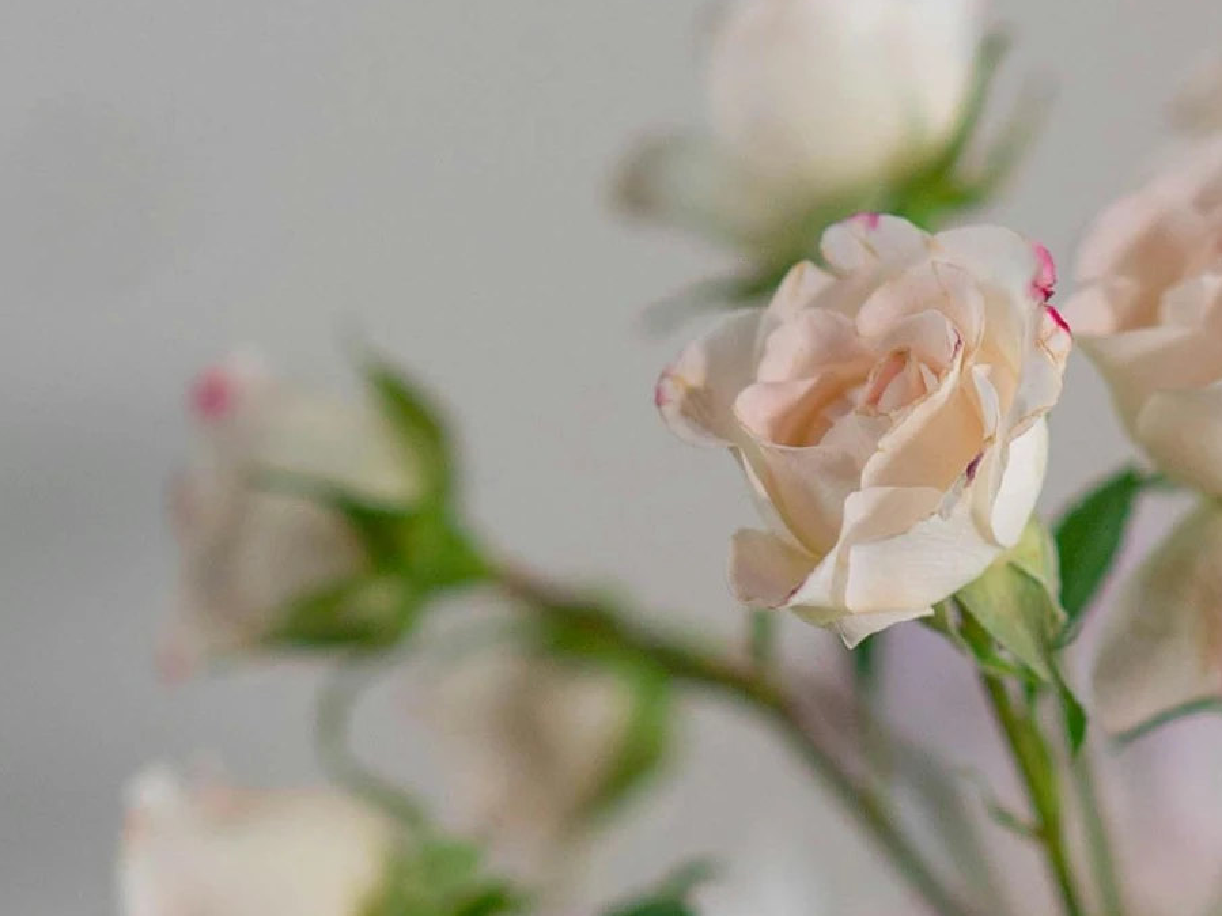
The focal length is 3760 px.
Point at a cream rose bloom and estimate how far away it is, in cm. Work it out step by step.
Position in the image: (882, 417)
Edges: (783, 609), (984, 226)
Apparent size = sqrt((984 - 783)^2 + (609 - 226)^2) = 433 px
True size ≈ 3.8 cm
Distance = focal length * true size / apparent size = 3760 * 3.8 / 433 = 33.0 cm
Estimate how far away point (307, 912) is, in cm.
41.5
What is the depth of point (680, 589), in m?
0.542
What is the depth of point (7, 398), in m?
0.507
